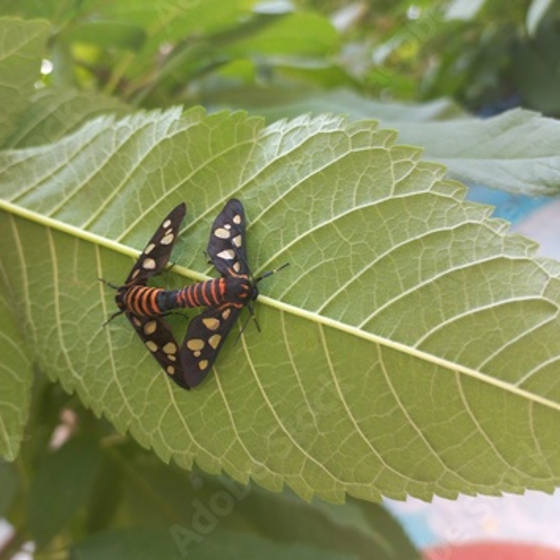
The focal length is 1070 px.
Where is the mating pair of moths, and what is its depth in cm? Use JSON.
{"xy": [193, 295], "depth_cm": 21.8}
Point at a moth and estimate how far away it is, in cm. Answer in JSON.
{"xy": [220, 294], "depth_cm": 21.2}
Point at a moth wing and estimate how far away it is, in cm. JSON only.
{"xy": [205, 341], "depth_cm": 21.7}
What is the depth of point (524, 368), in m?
0.19
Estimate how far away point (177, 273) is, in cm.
22.6
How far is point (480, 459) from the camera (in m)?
0.20
